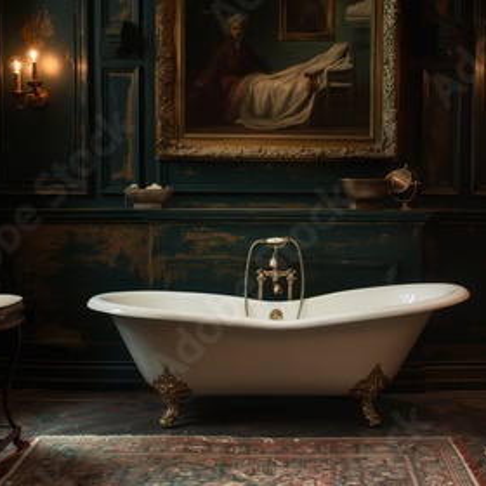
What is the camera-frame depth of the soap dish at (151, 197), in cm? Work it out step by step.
Opposite edges: (124, 194), (171, 194)
Real span parallel to the image plane ≈ 23.4 cm
Apparent span = 171 - 124 = 47 px
Focal length ≈ 770 px
Depth = focal length × real span / apparent span = 770 × 23.4 / 47 = 383.4 cm
